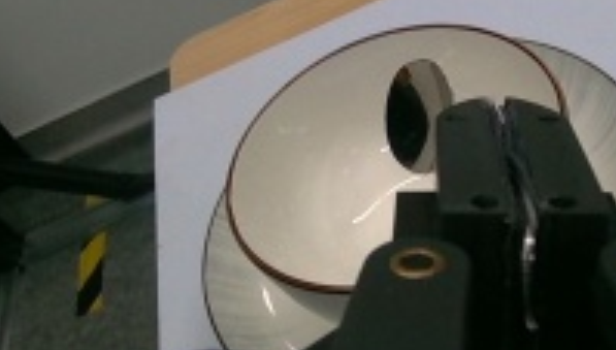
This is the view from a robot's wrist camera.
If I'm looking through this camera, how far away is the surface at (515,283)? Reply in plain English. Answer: The surface at (515,283) sits about 8.1 cm away.
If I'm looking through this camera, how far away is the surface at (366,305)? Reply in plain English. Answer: The surface at (366,305) sits about 6.8 cm away.
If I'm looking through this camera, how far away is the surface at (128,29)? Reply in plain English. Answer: The surface at (128,29) sits about 142.7 cm away.
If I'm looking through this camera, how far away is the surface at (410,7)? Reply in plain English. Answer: The surface at (410,7) sits about 38.8 cm away.
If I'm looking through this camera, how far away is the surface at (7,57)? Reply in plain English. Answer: The surface at (7,57) sits about 142.7 cm away.
